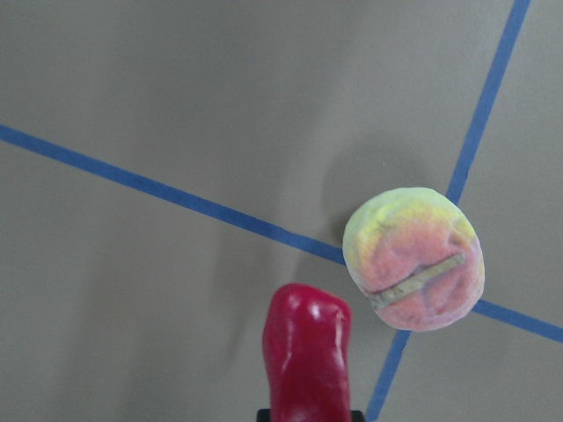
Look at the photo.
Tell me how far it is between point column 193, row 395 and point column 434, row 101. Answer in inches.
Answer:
11.3
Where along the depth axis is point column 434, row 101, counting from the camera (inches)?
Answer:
11.7
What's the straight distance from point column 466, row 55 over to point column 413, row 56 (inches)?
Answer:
1.5
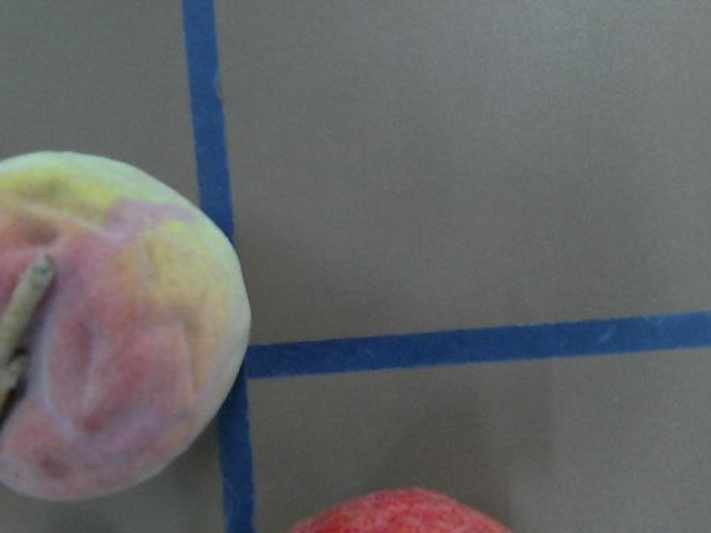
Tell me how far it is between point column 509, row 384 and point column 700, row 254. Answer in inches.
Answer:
2.5
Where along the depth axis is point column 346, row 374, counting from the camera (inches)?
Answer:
7.1
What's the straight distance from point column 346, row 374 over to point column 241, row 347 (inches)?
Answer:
1.7
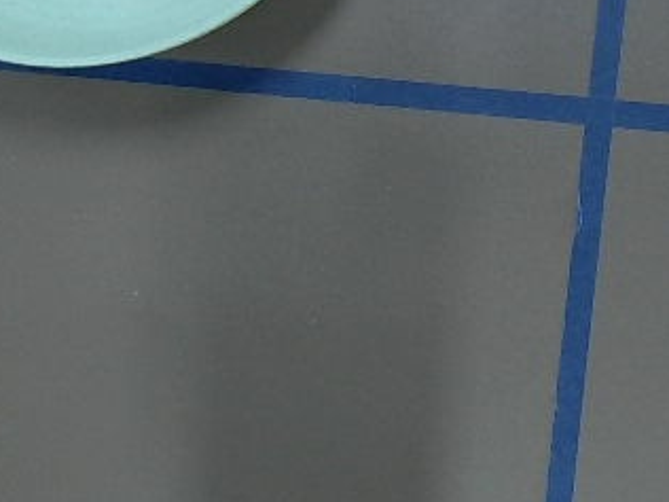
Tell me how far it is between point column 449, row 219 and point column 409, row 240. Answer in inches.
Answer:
0.7
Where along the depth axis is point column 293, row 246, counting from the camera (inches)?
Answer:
14.7
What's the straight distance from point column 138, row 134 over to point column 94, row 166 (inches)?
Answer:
0.8
